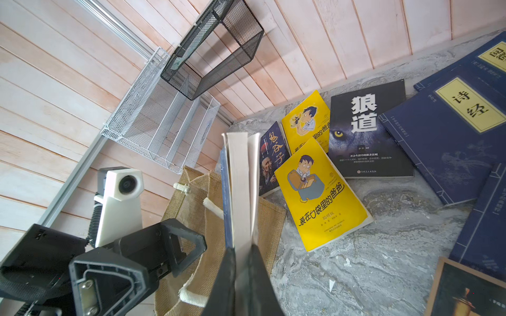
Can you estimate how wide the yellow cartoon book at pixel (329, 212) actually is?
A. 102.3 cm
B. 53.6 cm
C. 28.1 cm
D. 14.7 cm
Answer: D. 14.7 cm
